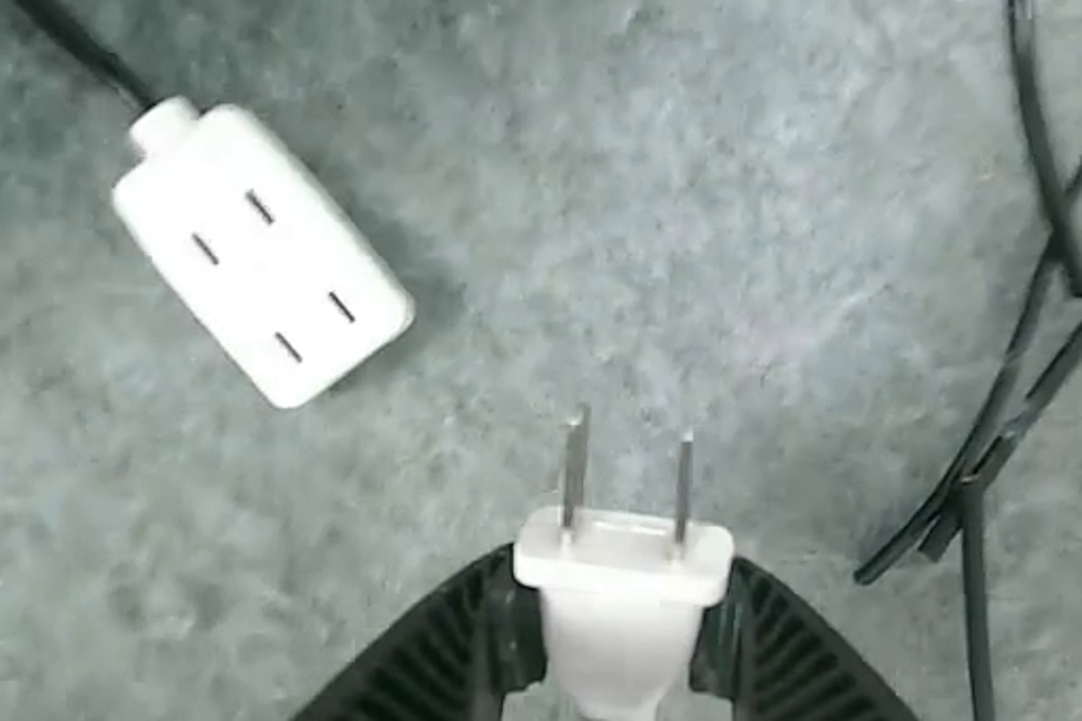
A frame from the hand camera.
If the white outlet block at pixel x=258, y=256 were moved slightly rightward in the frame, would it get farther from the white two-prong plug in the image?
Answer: no
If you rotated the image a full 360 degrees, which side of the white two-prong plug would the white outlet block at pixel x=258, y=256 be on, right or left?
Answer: left
